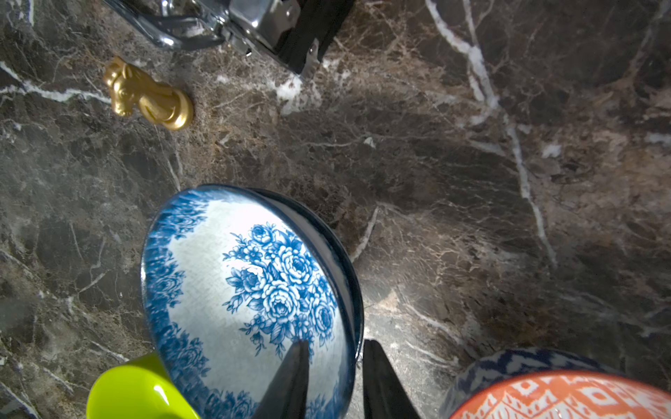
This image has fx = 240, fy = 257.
Input: Is the top blue bowl @ (236, 290) on the left or right of the gripper as seen in the photo? Answer in a sentence.
Output: The lateral correction needed for the top blue bowl @ (236, 290) is to the left.
Input: How far ahead of the fingertips, along the gripper's axis, is the top blue bowl @ (236, 290)? Answer in a sentence.
Output: The remaining forward travel before the fingers are even with the top blue bowl @ (236, 290) is 2.0 in.
